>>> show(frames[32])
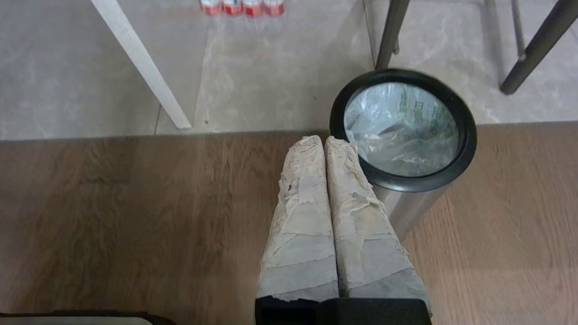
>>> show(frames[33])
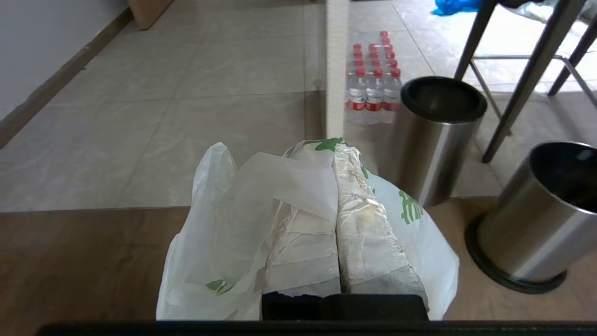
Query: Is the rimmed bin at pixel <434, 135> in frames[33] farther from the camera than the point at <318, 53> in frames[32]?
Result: no
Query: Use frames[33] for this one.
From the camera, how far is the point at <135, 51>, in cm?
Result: 173.8
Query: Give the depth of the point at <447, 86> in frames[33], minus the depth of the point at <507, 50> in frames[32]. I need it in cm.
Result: -13.3
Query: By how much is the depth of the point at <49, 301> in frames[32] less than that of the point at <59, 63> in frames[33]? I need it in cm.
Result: 80.8
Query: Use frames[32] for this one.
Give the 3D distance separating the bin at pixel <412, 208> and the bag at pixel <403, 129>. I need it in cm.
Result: 15.6
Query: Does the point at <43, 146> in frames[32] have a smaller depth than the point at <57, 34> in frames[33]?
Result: yes
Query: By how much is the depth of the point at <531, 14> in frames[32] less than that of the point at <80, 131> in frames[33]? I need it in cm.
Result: 22.5
